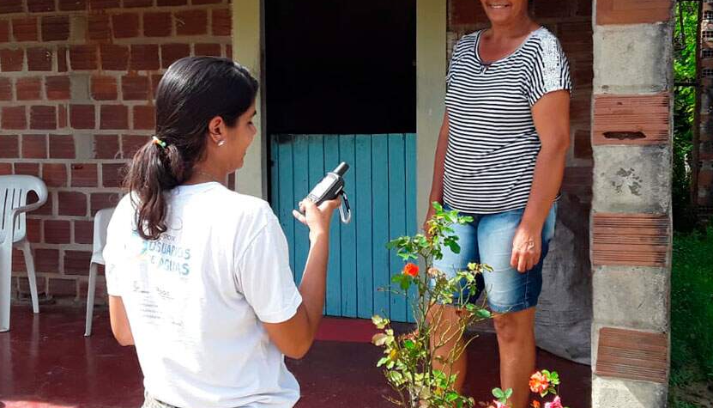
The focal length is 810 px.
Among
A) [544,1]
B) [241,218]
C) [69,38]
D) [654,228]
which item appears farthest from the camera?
[69,38]

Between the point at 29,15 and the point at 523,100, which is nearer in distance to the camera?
the point at 523,100

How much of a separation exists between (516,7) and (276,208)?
8.43 feet

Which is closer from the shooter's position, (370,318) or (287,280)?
(287,280)

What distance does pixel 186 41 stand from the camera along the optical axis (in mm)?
4774

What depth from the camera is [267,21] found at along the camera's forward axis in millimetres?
4693

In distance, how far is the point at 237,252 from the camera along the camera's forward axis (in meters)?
1.47

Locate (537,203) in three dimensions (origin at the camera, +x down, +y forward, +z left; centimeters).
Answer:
(0, 248, -55)

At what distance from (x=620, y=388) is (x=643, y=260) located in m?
0.40

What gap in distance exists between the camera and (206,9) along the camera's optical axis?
4.71 meters

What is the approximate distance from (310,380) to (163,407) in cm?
219

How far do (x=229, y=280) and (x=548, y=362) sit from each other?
2857mm

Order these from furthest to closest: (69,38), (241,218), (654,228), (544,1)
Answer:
(69,38) > (544,1) > (654,228) > (241,218)

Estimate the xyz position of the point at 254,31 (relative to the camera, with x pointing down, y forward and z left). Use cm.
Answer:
(-99, 460, 58)

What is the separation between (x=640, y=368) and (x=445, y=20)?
7.75 ft

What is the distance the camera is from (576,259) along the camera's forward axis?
410cm

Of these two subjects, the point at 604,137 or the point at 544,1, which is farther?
the point at 544,1

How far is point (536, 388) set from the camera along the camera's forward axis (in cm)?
232

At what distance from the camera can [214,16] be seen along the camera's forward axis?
4.70 metres

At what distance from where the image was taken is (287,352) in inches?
62.8

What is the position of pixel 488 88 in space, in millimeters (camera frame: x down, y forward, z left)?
(-370, 2581, -421)

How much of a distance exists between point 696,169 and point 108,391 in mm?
5776

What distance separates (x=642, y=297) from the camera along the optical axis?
247cm
